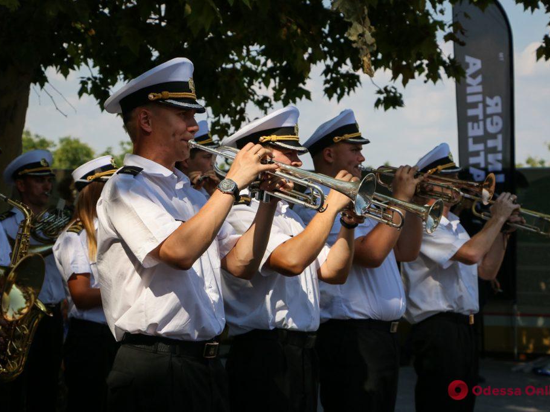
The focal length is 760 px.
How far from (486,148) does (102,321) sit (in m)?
6.91

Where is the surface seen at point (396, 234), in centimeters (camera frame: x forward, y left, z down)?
(464, -74, 17)

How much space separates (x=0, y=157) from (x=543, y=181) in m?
8.06

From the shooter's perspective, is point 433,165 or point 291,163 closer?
point 291,163

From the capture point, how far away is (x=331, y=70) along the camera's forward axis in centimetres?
947

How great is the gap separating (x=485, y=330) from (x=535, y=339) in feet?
2.36

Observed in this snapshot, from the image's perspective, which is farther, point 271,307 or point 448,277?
point 448,277

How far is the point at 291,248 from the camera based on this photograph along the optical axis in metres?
3.78

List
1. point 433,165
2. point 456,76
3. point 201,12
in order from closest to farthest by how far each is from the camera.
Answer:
point 201,12, point 433,165, point 456,76

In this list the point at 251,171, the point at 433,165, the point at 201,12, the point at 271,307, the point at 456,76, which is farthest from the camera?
the point at 456,76

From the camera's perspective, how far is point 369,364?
459 cm

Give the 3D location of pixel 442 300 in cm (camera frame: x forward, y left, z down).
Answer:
(569, -125, 70)

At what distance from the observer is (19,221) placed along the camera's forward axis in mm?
5987

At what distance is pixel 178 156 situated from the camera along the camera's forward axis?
342cm

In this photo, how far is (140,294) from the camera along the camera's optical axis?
314 centimetres

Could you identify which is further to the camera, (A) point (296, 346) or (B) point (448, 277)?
(B) point (448, 277)

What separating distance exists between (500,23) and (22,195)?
6.88 m

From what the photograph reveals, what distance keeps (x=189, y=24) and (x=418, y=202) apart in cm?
224

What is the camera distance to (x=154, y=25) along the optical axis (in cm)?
704

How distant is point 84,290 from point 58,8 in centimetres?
214

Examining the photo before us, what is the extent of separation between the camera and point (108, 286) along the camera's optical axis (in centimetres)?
324

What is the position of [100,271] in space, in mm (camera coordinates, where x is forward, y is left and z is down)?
(3278, 750, 283)

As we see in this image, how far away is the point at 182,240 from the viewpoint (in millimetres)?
2924
